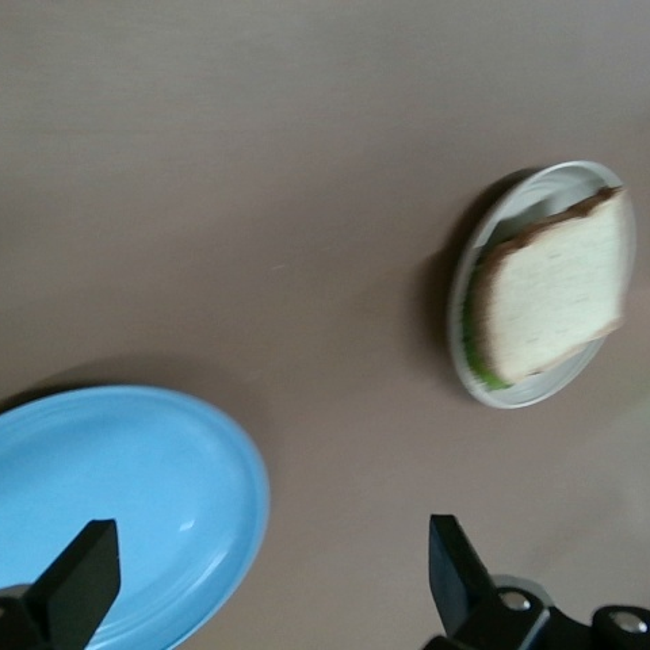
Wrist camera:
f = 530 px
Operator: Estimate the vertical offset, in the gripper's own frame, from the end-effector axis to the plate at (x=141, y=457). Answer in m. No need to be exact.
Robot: Down by 0.02 metres
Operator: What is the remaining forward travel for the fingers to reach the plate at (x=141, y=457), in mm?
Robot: 134 millimetres
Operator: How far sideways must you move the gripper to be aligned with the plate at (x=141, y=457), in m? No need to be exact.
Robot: Left by 0.09 metres
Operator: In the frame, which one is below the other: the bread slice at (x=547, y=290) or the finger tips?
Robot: The finger tips
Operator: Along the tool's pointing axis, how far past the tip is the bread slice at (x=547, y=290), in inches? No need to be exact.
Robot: 8 inches
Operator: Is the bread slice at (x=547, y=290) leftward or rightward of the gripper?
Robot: Right
